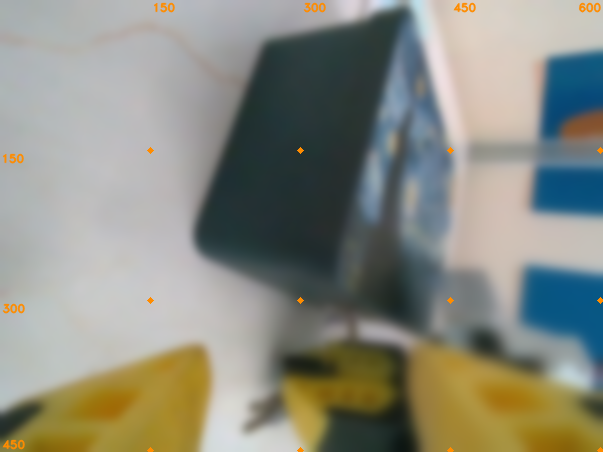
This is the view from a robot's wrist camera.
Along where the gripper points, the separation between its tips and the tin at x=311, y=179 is 6.2 cm.
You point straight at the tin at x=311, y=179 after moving 0.1 cm right and 2.6 cm up.
